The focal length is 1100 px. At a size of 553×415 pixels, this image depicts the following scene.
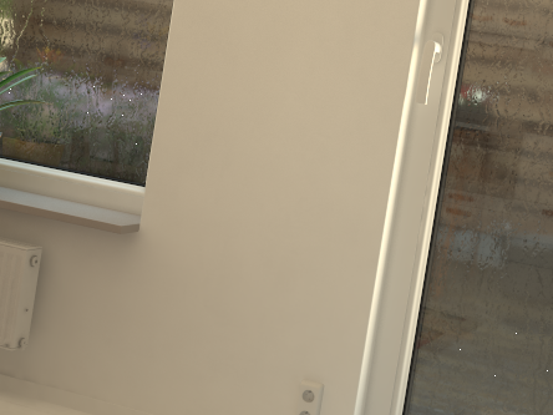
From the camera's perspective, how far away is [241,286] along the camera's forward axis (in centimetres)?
290

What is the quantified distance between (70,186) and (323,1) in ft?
3.18

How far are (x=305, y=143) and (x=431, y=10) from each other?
465 mm

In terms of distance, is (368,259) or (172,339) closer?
(368,259)

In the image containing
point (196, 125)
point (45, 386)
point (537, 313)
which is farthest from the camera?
point (45, 386)

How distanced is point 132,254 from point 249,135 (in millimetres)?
466

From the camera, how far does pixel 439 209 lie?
110 inches

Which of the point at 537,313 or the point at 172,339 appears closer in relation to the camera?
the point at 537,313

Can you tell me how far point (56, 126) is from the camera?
3307 mm

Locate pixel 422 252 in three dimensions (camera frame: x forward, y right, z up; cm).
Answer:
(280, 37, -11)

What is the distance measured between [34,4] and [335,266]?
4.12 feet

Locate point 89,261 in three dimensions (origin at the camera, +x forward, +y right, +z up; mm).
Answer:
(3077, -502, -142)

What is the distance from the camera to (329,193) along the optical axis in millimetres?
2794

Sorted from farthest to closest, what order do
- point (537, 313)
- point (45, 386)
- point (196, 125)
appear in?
point (45, 386) → point (196, 125) → point (537, 313)

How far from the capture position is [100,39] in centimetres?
324

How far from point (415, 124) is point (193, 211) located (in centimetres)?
63

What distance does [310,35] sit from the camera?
2793 mm

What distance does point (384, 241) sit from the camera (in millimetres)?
2763

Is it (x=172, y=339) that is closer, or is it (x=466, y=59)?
(x=466, y=59)

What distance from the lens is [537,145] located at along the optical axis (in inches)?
106

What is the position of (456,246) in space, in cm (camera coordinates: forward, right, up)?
(279, 46, -10)

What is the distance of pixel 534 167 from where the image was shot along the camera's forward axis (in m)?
2.70

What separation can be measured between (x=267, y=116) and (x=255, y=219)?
0.27 metres
